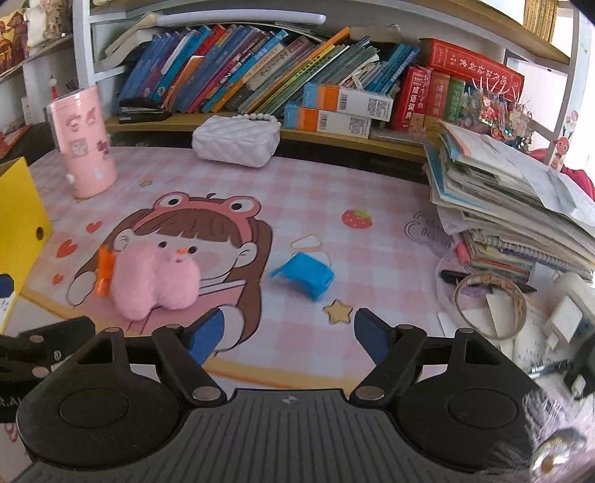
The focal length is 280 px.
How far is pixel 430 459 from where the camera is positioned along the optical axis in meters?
0.04

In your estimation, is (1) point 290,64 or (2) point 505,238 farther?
(1) point 290,64

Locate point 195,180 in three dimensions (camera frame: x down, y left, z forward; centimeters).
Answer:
(-9.5, 13.2, 37.5)

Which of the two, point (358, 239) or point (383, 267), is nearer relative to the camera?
point (383, 267)

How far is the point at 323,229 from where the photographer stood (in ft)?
1.01

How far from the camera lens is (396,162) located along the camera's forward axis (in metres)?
0.43

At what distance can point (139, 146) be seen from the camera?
1.553 ft

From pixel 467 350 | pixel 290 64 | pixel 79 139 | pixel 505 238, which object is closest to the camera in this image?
pixel 467 350

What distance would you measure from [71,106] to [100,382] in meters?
0.38

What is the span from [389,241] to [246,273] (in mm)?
162

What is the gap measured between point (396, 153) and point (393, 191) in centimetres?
8.3

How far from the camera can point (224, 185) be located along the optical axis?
0.37 metres

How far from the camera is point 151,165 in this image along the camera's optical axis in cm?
41.2

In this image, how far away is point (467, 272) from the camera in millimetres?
266

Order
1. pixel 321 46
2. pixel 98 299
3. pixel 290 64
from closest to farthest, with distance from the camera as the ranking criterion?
pixel 98 299
pixel 321 46
pixel 290 64

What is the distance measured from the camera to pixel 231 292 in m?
0.24

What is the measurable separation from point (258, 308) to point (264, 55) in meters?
0.43

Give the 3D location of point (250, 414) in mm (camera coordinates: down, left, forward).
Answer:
(35, 8, 51)

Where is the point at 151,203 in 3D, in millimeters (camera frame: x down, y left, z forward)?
(-58, 178, 330)

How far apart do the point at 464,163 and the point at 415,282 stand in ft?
0.45

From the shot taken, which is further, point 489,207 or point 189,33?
point 189,33

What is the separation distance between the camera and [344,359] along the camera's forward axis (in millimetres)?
196

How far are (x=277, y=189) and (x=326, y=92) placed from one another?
18.7cm
